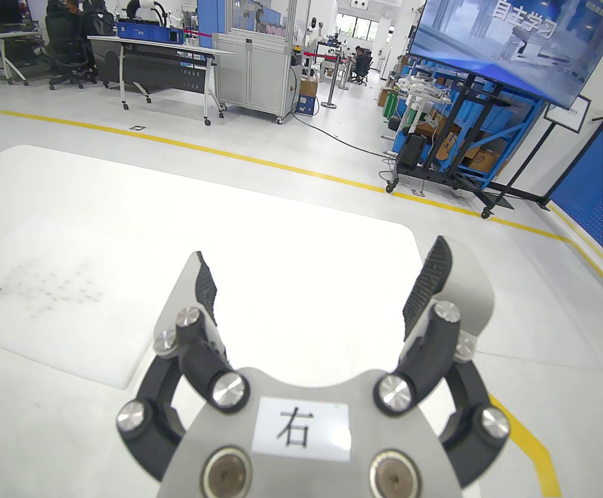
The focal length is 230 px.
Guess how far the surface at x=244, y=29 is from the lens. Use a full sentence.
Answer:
The camera is separated from the surface at x=244, y=29 by 2.53 m.
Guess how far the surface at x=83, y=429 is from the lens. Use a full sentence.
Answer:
The camera is separated from the surface at x=83, y=429 by 0.18 m.
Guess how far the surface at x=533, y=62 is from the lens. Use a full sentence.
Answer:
The camera is separated from the surface at x=533, y=62 by 1.54 m.
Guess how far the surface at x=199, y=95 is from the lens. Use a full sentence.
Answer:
The camera is separated from the surface at x=199, y=95 by 3.30 m.
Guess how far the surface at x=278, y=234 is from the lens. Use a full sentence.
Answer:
The camera is separated from the surface at x=278, y=234 by 0.42 m.
